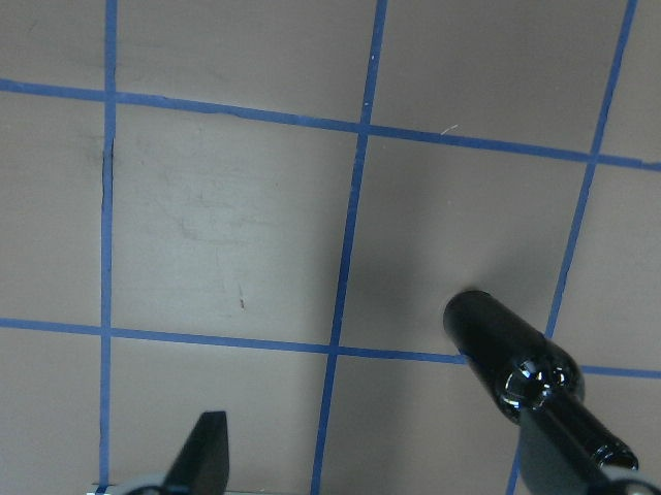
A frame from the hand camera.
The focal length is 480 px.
Operator: What's the 3D distance point <35, 315> to point <158, 104>?
a. 25.1cm
b. 11.9cm
c. 53.0cm
Robot: a. 25.1cm
Operator: What's the 3D distance point <158, 217> to point <484, 177>?
a. 15.7cm
b. 7.5cm
c. 33.1cm
Robot: c. 33.1cm
Operator: What's the 3D distance point <165, 260> to point <619, 70>?
a. 79.3cm
b. 206.0cm
c. 49.2cm
d. 127.8cm
Robot: c. 49.2cm
Operator: Is point <158, 104> out past 20cm from the camera?
a. No
b. Yes
Robot: b. Yes
Operator: depth of point <158, 217>
a. 198.0cm
b. 47.4cm
c. 96.8cm
Robot: b. 47.4cm
Operator: Work out how far point <619, 70> is from the camera's viewpoint.
a. 133.8cm
b. 66.9cm
c. 94.6cm
d. 47.2cm
Robot: d. 47.2cm
Operator: Distance of point <165, 260> from the lens?
a. 91.1cm
b. 48.5cm
Robot: b. 48.5cm
Operator: Depth check: is point <174, 479> in front of point <35, 315> from the camera's point of view?
a. No
b. Yes
Robot: b. Yes
